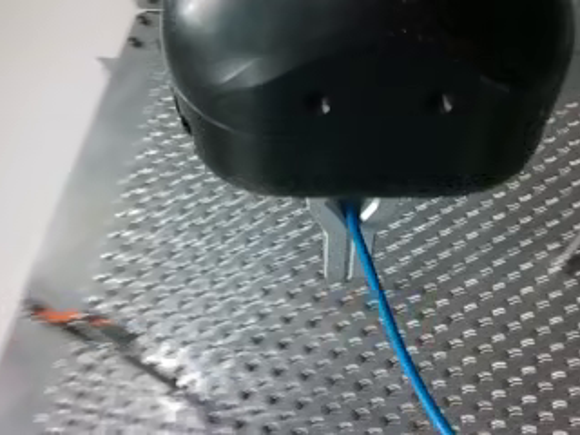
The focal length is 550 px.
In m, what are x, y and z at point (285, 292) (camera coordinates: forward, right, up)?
(0.421, -0.003, -0.058)

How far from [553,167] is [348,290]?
0.200 metres

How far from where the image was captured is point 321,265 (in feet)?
1.403

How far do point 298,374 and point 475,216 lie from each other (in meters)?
0.186

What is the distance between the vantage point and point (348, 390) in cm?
38.3

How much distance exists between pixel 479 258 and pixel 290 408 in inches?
7.10

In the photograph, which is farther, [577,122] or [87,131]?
[87,131]

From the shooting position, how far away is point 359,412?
37.6 centimetres

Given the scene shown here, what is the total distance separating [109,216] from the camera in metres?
0.467

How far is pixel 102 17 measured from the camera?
0.611 m

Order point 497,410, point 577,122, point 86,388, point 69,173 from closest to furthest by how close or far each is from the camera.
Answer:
point 497,410 → point 86,388 → point 577,122 → point 69,173

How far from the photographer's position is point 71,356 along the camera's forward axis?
1.360 feet

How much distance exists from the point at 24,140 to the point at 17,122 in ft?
0.090

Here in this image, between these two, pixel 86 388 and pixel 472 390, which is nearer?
pixel 472 390

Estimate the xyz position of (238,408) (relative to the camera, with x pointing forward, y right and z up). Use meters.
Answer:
(0.385, -0.036, -0.134)

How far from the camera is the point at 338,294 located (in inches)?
16.34

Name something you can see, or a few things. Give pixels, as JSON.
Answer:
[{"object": "blue cable", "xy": [386, 318]}]

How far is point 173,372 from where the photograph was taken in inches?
15.72
